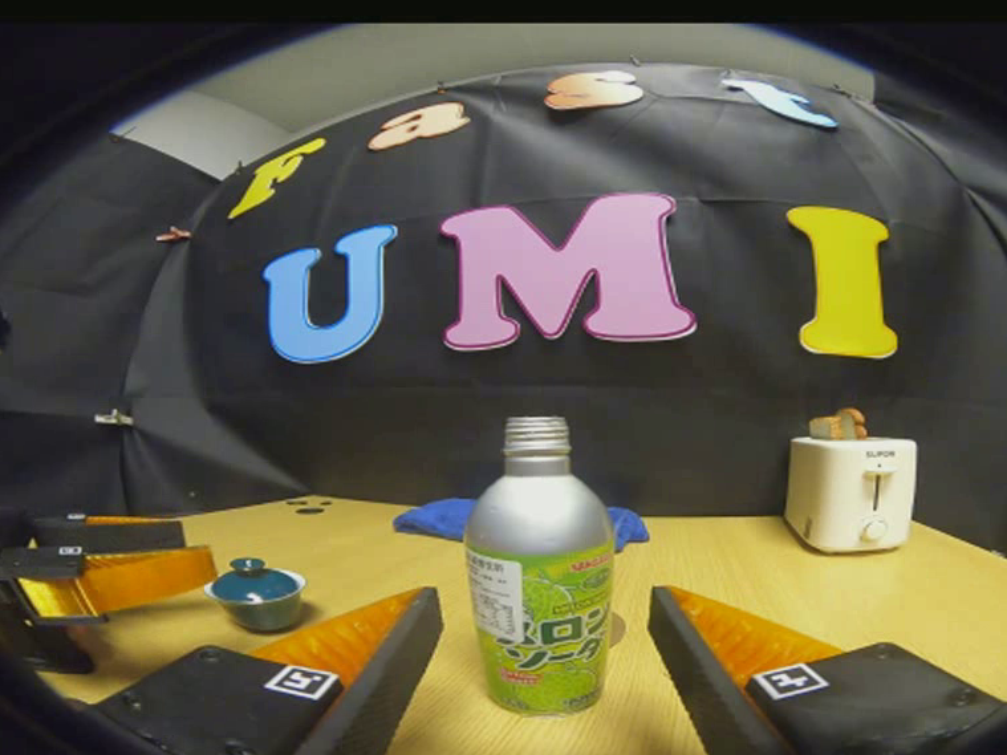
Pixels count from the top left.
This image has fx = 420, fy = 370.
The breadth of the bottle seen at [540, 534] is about 0.067 m.
